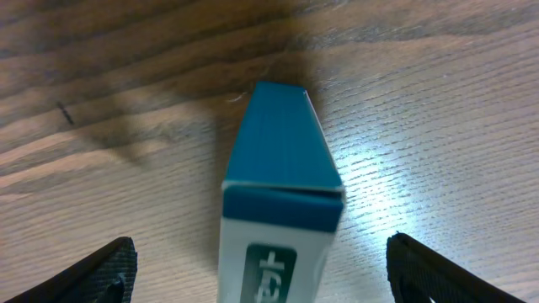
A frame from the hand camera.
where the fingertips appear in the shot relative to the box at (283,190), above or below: Below
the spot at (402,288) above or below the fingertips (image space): Below
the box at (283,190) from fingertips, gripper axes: Right 0 centimeters; up 5 centimeters; back 3 centimeters
